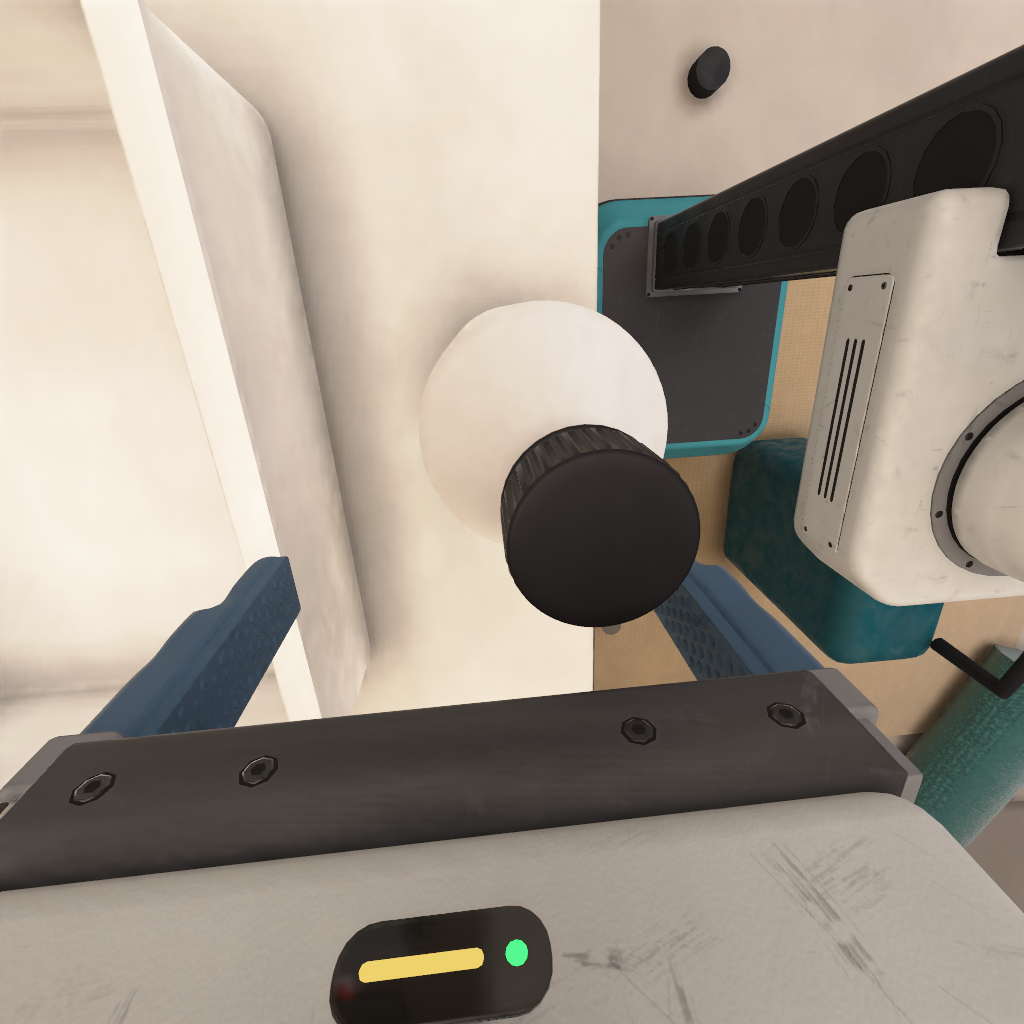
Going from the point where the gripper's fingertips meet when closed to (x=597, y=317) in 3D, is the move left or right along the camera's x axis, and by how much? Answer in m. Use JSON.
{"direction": "right", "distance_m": 0.041}

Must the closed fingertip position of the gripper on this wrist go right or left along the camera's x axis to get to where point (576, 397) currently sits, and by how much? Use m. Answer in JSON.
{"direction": "right", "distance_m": 0.031}

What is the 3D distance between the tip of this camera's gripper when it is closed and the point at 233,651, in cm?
7.0

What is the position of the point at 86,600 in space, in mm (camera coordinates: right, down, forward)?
(-314, 65, 366)

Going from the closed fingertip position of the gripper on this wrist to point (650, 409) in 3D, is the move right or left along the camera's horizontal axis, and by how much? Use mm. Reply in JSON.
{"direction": "right", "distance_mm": 56}

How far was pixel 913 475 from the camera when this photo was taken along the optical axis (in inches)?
14.21

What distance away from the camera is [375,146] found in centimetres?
28.2

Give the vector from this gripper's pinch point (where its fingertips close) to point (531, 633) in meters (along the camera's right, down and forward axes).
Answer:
(0.030, 0.083, 0.251)

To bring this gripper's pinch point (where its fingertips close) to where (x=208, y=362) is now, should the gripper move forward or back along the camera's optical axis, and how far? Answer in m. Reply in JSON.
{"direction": "forward", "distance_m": 0.027}

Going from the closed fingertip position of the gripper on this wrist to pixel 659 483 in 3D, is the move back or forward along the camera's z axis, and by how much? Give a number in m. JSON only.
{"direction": "back", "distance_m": 0.072}

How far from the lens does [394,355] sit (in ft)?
1.065

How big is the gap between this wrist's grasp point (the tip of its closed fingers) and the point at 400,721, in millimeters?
92

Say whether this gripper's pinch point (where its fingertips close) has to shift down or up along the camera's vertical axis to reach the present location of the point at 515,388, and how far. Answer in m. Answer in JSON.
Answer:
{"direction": "up", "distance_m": 0.052}

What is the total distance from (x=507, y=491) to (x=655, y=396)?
78 mm

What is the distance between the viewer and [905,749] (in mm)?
1824

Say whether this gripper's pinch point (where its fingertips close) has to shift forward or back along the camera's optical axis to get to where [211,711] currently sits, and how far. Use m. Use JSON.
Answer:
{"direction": "back", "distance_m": 0.055}

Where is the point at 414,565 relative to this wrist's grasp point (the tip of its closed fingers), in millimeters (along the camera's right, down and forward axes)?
(-61, 23, 220)

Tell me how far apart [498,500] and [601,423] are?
0.112 feet

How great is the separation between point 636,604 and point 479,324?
105mm

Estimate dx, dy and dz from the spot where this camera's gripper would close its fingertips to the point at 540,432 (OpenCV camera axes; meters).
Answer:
(0.021, -0.038, -0.041)
